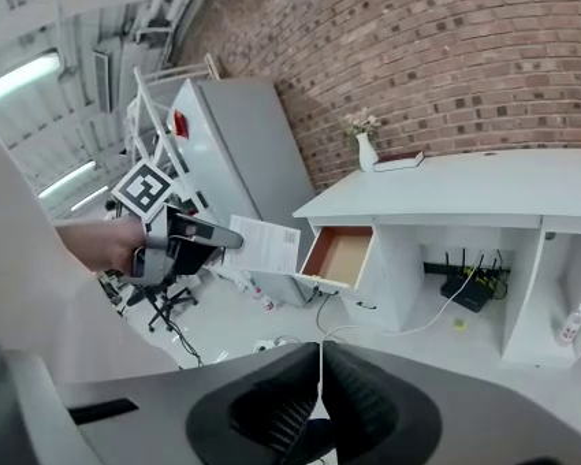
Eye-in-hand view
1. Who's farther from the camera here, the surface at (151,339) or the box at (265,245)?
The surface at (151,339)
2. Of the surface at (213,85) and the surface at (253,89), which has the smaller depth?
The surface at (213,85)
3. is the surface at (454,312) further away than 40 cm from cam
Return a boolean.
True
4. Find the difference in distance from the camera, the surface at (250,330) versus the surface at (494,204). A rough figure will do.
112 cm
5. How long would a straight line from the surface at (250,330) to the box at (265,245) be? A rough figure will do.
140 cm
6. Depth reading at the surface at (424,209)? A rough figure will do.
53 cm
